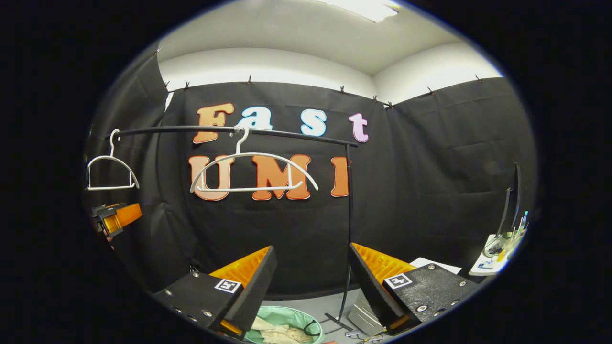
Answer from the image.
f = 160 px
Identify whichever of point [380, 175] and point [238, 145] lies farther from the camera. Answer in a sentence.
In this photo, of point [380, 175] and point [238, 145], the more distant one is point [380, 175].

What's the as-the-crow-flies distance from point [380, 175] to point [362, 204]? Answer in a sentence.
Going straight from point [380, 175] to point [362, 204] covers 361 millimeters.

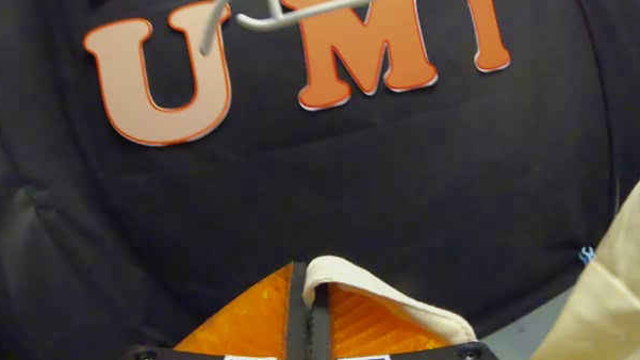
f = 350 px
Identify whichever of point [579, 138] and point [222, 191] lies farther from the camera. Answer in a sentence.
In this photo, of point [579, 138] and point [222, 191], the more distant one is point [579, 138].

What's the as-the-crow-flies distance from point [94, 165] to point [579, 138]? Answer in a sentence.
Going straight from point [94, 165] to point [579, 138] covers 1374 millimeters.

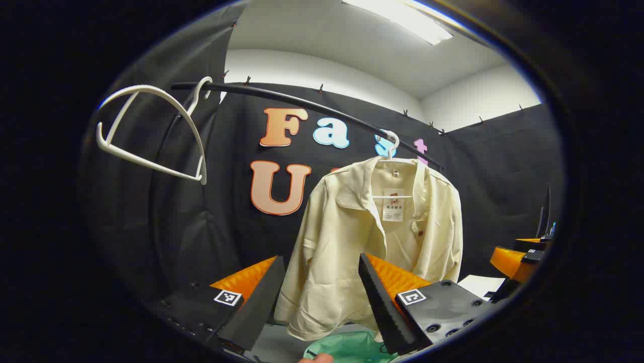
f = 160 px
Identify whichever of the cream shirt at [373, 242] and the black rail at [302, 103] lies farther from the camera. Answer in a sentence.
In this photo, of the cream shirt at [373, 242] and the black rail at [302, 103], the more distant one is the cream shirt.

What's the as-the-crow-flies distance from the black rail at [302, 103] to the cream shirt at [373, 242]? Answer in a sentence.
Going straight from the black rail at [302, 103] to the cream shirt at [373, 242] covers 355 millimeters.

